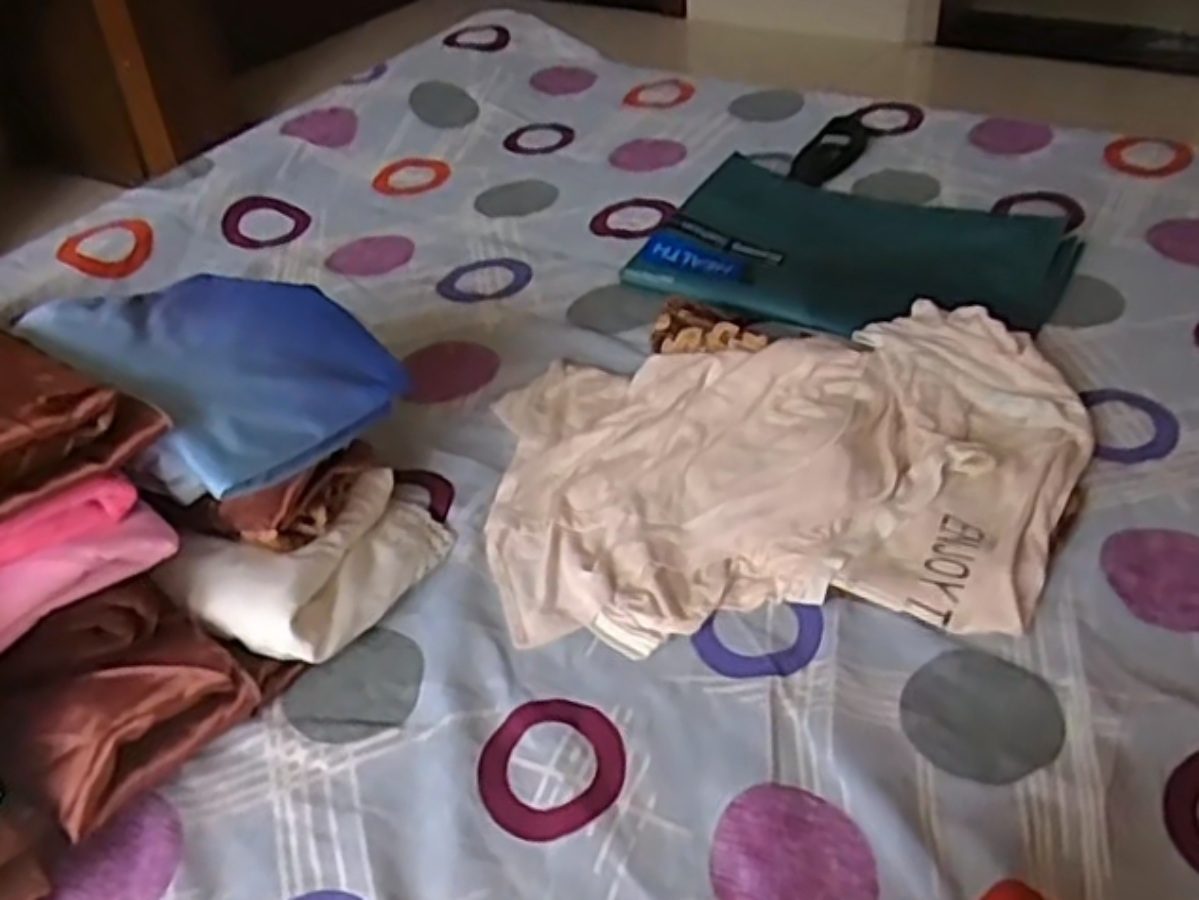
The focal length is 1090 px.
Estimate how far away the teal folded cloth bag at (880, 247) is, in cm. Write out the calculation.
Endpoints: (659, 225), (1058, 304)
Physical size ≈ 39.7 cm
Size in pixels = √((1058 − 659)² + (304 − 225)²) = 407 px
Depth = focal length × physical size / size in pixels = 1090 × 39.7 / 407 = 106.3 cm
